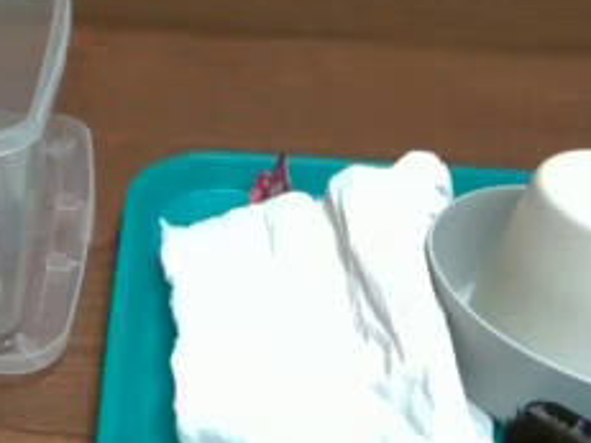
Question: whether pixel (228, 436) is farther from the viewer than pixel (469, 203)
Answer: No

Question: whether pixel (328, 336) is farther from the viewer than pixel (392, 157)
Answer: No

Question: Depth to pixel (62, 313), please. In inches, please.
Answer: 13.1

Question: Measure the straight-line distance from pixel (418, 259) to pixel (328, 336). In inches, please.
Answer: 2.1

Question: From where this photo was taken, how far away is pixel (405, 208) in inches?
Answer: 14.6

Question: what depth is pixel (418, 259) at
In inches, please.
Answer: 13.9

